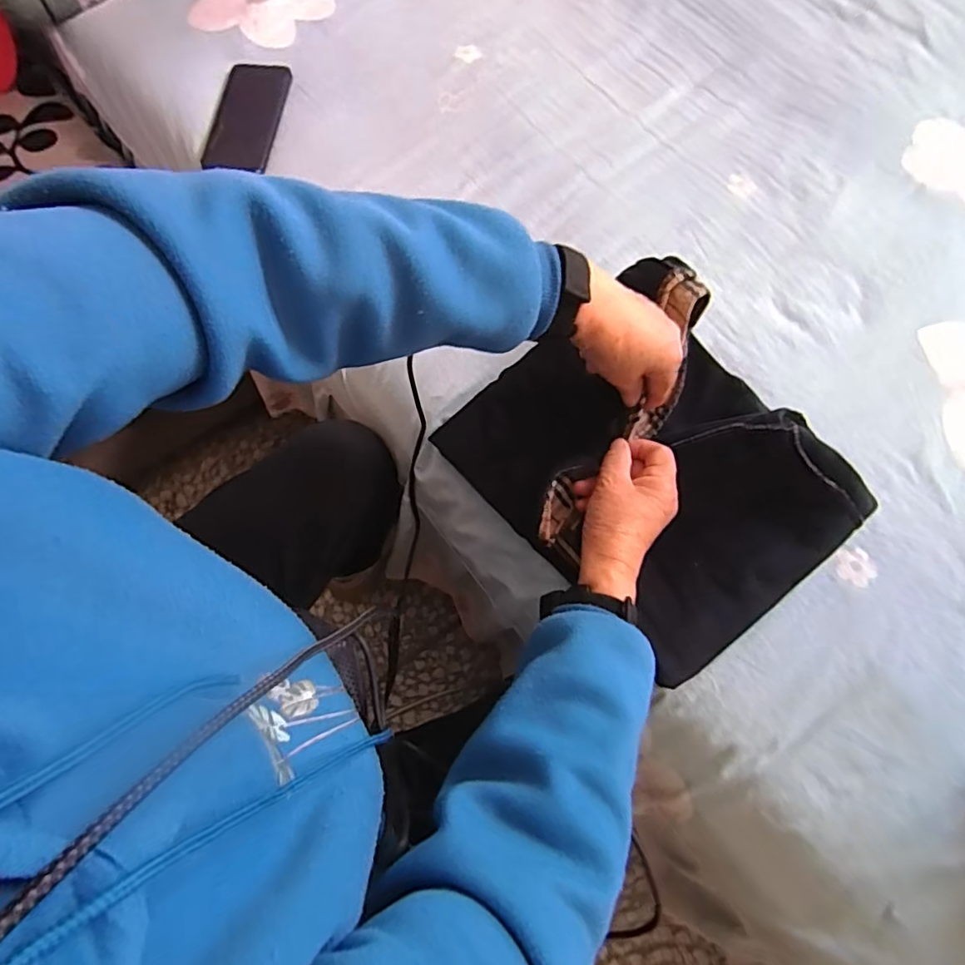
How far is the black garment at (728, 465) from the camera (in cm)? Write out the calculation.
Endpoints: (533, 346), (765, 615)
Real span ≈ 30.4 cm
Span in pixels = √((765 − 533)² + (615 − 346)²) = 355 px
Focal length ≈ 560 px
Depth = focal length × real span / span in pixels = 560 × 30.4 / 355 = 48.0 cm
